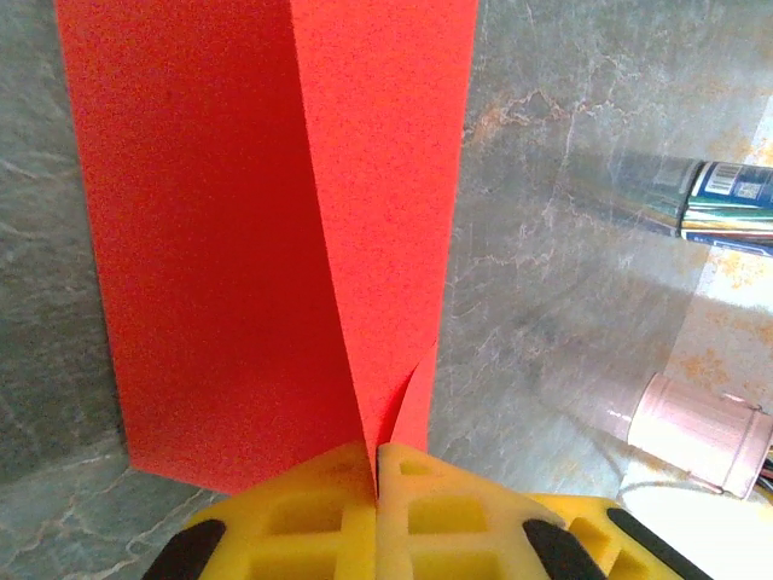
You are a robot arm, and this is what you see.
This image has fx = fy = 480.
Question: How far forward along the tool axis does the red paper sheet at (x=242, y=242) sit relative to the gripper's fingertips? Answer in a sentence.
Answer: In the pointing direction, the distance still to close between the jaws and the red paper sheet at (x=242, y=242) is 0.008 m.

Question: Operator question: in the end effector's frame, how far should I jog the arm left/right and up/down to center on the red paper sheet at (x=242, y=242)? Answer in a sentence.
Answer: To line the gripper up with the red paper sheet at (x=242, y=242) in its own frame, it should move 0.025 m left and 0.044 m up.

